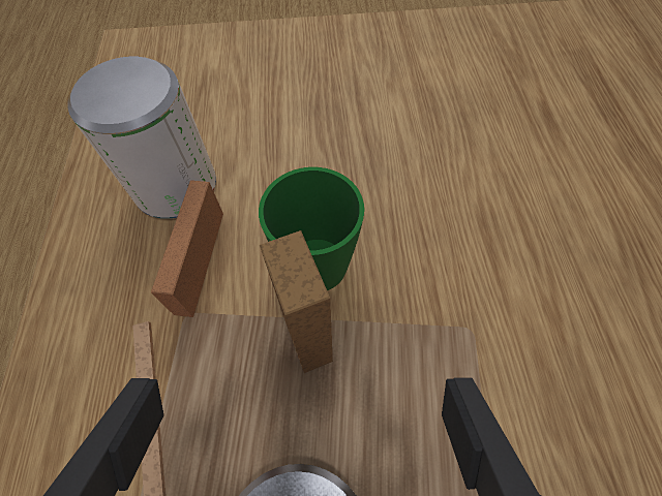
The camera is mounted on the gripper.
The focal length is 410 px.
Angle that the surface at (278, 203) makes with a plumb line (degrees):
5 degrees
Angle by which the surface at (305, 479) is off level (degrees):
0 degrees
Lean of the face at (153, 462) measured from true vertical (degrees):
90 degrees
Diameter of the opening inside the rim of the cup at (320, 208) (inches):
2.4 in
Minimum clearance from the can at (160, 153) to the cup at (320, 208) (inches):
3.2 in
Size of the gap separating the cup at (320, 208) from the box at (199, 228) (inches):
2.2 in
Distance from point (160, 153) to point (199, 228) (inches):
2.3 in
